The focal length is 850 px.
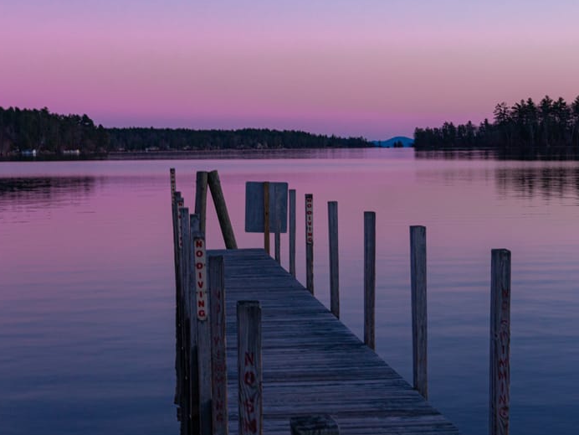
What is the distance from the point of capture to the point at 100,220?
4634cm

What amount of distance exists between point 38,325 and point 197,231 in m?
11.5

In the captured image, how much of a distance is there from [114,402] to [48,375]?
2.23 meters

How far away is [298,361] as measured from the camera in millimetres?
11456

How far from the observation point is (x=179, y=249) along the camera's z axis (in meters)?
21.5

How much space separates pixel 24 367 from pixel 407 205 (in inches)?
1509

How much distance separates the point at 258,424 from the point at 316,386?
14.6 feet

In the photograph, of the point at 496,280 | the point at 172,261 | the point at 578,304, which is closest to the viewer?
the point at 496,280

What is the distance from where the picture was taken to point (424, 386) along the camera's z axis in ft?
33.0

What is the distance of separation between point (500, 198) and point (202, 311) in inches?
1920

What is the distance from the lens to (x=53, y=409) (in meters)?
13.6

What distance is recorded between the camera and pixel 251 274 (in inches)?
764

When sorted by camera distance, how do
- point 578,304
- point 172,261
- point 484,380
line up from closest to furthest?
point 484,380 → point 578,304 → point 172,261

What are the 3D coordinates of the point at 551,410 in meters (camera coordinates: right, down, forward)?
(3.98, 2.92, 13.10)

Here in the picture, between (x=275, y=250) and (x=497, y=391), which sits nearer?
(x=497, y=391)

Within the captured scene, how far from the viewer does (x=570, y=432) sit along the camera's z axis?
1216cm

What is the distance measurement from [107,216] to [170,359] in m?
32.3

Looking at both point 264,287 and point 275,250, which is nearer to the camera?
point 264,287

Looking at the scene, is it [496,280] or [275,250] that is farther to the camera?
[275,250]

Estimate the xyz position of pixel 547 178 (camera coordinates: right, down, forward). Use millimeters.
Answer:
(24182, -3691, 80522)

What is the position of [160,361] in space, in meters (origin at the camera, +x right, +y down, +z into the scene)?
(-2.58, 2.87, 16.97)

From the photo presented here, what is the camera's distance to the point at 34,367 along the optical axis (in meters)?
16.2

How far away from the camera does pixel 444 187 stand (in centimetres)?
7041
